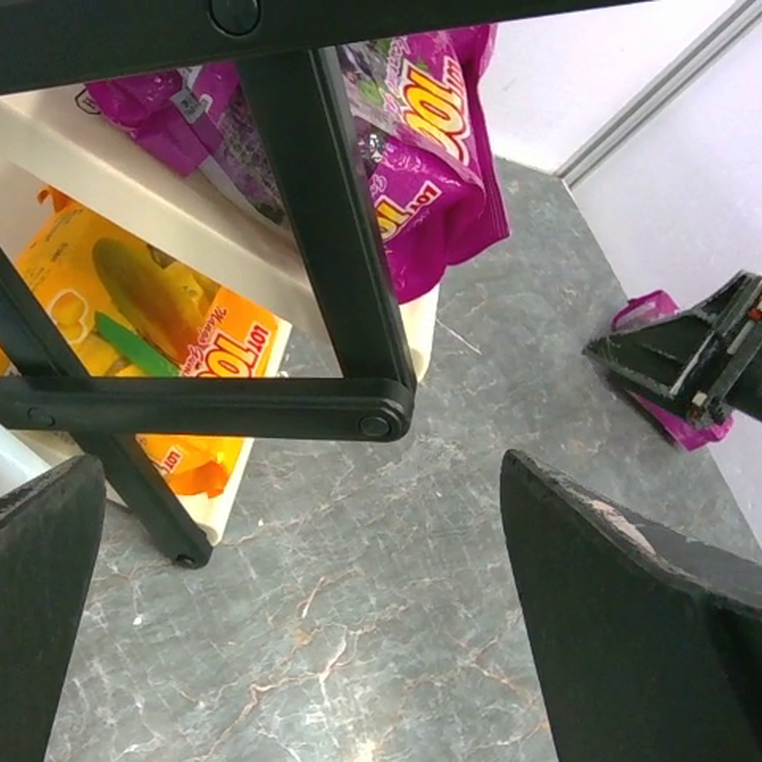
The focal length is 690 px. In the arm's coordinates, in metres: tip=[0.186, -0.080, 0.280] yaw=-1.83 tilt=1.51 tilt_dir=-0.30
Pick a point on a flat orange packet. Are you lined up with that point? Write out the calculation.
Flat orange packet: at (150, 310)
Spot straight below the gripper: (43, 696)
Error right in the picture: about 0.002 m
Error up in the picture: about 0.189 m
Picture right, in the arm's axes = (cos(yaw), sin(yaw)) = (cos(-1.83), sin(-1.83)) = (-0.256, -0.967)
Picture up, in the arm's axes = (-sin(yaw), cos(yaw)) = (0.967, -0.256)
Move = error right * picture right + error up * picture up = 0.002 * (-0.256, -0.967) + 0.189 * (0.967, -0.256) = (0.182, -0.050) m
Target = tip + move = (0.186, -0.080) + (0.182, -0.050) = (0.368, -0.130) m
Length of the move = sqrt(0.182^2 + (-0.050)^2) = 0.189 m
Lined up (within 0.02 m)? 0.189 >= 0.02, so no
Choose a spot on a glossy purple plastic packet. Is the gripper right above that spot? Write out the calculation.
Glossy purple plastic packet: at (426, 151)
Spot straight below the gripper: (43, 696)
Error right in the picture: about 0.040 m
Error up in the picture: about 0.120 m
Picture right, in the arm's axes = (cos(yaw), sin(yaw)) = (cos(-1.83), sin(-1.83)) = (-0.256, -0.967)
Picture up, in the arm's axes = (-sin(yaw), cos(yaw)) = (0.967, -0.256)
Move = error right * picture right + error up * picture up = 0.040 * (-0.256, -0.967) + 0.120 * (0.967, -0.256) = (0.106, -0.069) m
Target = tip + move = (0.186, -0.080) + (0.106, -0.069) = (0.292, -0.149) m
Length of the move = sqrt(0.106^2 + (-0.069)^2) = 0.126 m
Lined up (within 0.02 m)? 0.126 >= 0.02, so no
